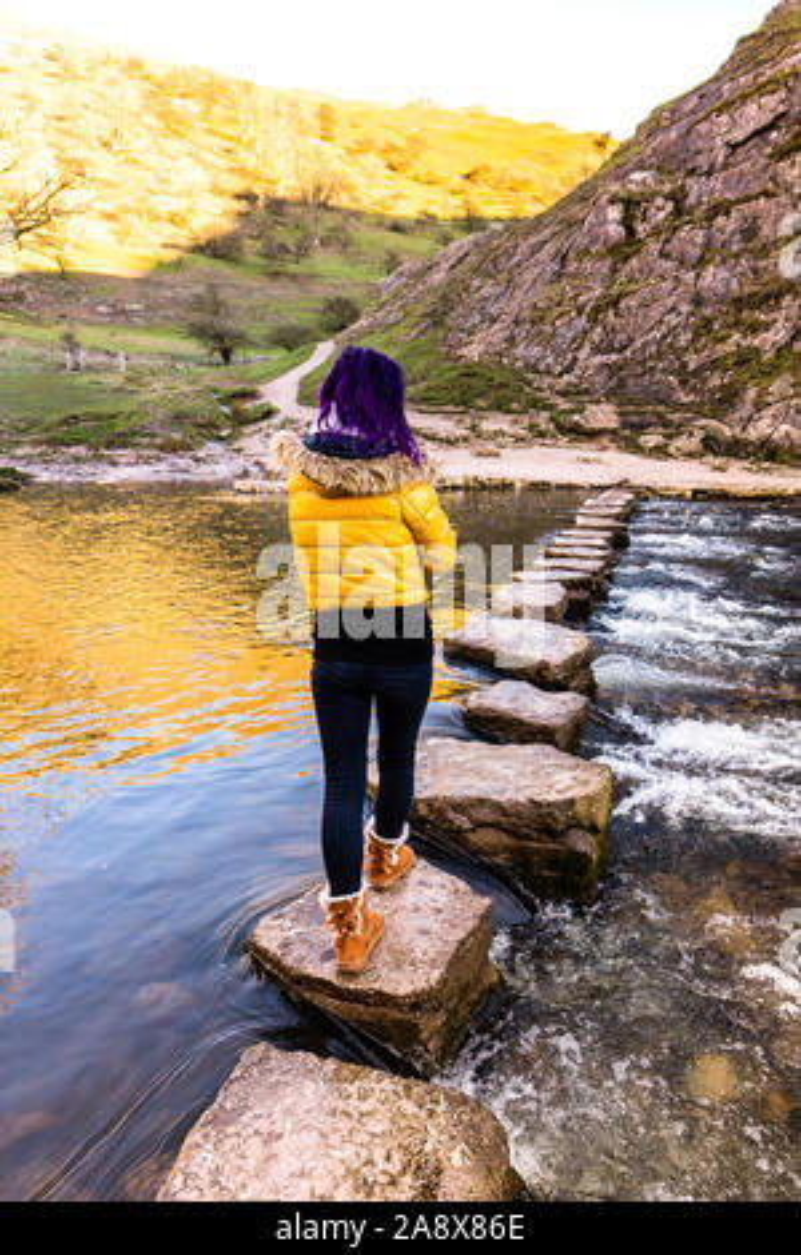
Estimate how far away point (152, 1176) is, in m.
2.28
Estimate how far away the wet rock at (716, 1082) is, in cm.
261.5
